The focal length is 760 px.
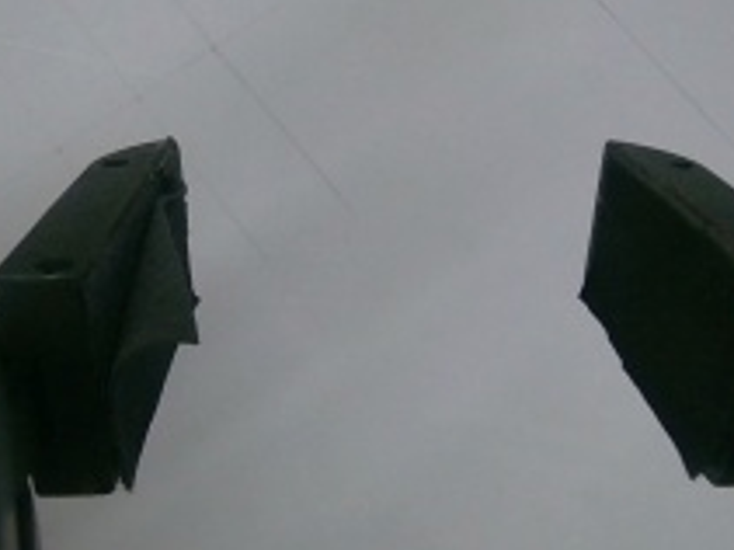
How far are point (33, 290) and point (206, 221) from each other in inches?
6.44

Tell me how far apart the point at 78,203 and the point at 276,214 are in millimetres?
149

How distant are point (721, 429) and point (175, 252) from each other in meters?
0.069

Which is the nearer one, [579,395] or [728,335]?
[728,335]

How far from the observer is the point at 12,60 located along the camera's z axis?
241mm

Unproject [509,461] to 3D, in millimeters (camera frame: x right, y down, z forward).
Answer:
(43, 56, 230)

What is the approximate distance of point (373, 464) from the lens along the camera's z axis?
0.739 feet

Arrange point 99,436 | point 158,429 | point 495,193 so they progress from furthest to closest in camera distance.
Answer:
1. point 495,193
2. point 158,429
3. point 99,436

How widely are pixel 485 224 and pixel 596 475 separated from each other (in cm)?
8.4

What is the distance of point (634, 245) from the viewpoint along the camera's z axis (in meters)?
0.100

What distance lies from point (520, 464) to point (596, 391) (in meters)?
0.034

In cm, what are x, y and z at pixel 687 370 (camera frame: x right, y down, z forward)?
(3.8, 1.1, 9.0)

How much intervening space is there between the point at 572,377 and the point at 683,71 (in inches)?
4.65

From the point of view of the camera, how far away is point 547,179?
25.1cm

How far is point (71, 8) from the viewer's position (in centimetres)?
24.7

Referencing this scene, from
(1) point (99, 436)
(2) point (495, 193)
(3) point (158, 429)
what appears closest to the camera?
(1) point (99, 436)

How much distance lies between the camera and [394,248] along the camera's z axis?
0.241 m

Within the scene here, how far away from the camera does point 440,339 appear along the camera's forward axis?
236mm

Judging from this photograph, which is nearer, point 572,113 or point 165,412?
point 165,412

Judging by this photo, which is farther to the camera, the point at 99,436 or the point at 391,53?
the point at 391,53

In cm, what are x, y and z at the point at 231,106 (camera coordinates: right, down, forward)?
(-4.4, -5.5, 24.5)

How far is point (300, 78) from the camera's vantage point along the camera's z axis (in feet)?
0.821

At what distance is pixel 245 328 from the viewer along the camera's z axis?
23.0cm
